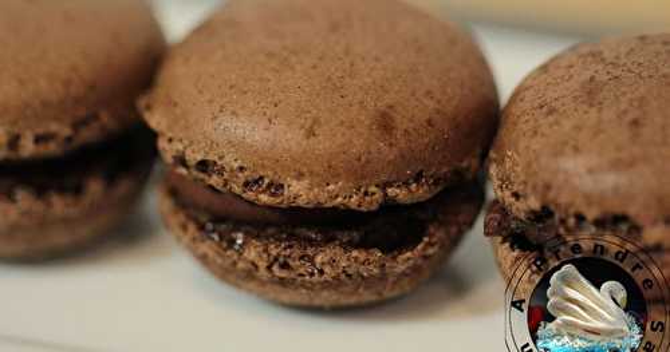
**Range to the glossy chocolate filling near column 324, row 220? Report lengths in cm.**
16.0 cm or so.

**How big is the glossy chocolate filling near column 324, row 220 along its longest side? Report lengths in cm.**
Somewhere around 3.9 cm.

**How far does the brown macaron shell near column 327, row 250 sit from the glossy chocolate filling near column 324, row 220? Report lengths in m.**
0.004 m or so.

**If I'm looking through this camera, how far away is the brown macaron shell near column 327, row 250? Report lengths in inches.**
It's 6.3 in away.

